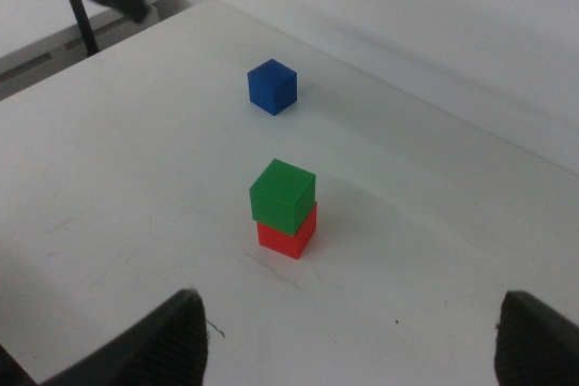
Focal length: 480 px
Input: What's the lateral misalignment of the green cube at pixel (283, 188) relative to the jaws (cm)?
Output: left: 5.4
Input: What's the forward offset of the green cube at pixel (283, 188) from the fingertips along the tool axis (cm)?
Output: 36.1
